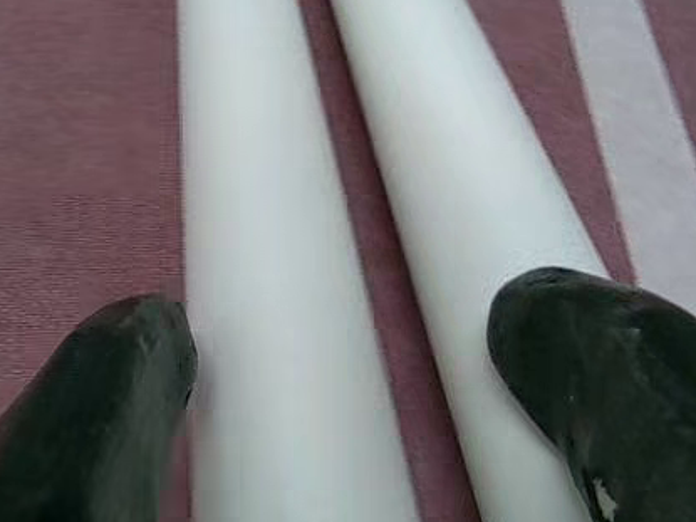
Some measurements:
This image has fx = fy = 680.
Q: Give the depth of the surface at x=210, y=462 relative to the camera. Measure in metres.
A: 0.100 m
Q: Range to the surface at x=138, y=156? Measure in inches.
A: 6.7 in
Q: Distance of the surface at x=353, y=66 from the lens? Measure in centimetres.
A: 16.8 cm
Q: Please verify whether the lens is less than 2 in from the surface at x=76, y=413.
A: Nope
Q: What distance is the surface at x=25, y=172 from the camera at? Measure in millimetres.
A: 169 mm
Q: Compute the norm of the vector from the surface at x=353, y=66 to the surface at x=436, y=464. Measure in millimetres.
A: 96 mm
